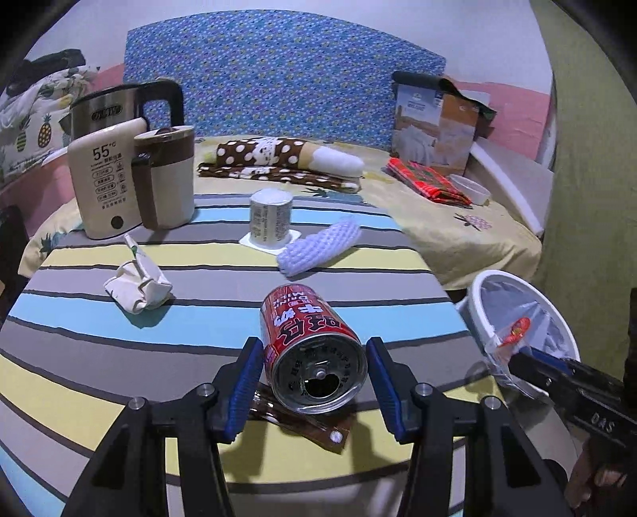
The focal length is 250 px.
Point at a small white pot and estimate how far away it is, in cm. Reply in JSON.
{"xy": [270, 218], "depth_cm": 26.2}
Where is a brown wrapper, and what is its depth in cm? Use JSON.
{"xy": [314, 427], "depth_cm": 13.2}
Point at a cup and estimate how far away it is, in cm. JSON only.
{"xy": [513, 337], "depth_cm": 12.9}
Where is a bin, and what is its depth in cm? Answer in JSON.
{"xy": [477, 286], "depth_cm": 28.4}
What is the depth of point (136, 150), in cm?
21.4
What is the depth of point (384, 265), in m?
0.297
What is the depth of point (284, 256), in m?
0.243
